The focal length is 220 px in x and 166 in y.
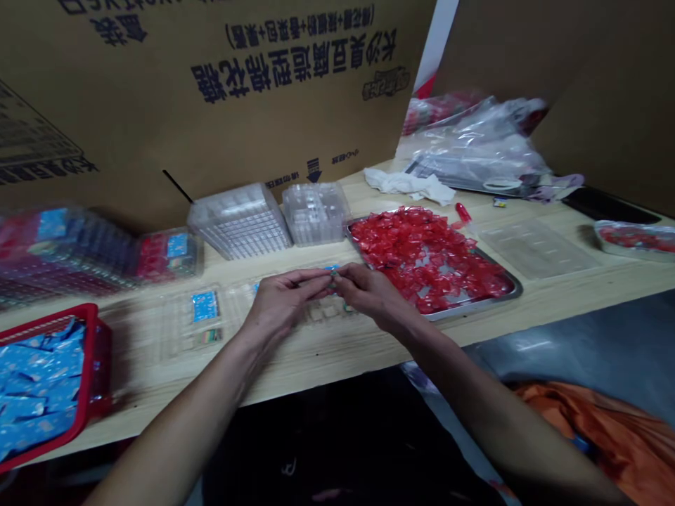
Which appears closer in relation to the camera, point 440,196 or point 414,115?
point 440,196

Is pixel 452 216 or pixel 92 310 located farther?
pixel 452 216

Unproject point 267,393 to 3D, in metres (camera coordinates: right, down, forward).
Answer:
(-0.091, 0.245, 0.280)

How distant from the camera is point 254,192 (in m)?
0.40

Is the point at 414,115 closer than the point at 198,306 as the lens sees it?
No

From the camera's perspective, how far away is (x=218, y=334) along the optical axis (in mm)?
332

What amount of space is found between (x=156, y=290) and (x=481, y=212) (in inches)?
28.68

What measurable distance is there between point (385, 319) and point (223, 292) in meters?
0.30

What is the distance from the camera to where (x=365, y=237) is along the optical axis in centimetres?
46.1

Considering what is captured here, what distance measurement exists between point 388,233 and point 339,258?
11.6 cm

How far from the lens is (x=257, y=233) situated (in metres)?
0.41

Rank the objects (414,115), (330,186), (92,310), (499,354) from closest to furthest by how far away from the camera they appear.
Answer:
(92,310), (330,186), (414,115), (499,354)

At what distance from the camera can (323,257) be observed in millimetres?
458

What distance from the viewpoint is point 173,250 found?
0.42 m

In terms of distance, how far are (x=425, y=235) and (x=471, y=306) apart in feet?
0.62

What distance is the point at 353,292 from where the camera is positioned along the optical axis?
0.879ft

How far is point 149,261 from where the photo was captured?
39.0 centimetres

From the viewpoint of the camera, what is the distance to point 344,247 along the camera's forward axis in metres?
0.47

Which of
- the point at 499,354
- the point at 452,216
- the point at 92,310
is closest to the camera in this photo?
the point at 92,310

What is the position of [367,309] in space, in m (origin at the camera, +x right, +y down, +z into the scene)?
(0.032, 0.083, 0.254)

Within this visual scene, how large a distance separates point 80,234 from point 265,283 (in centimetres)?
33.7

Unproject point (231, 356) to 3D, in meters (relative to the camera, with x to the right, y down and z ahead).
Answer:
(-0.110, 0.142, 0.218)

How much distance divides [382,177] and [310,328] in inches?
20.50
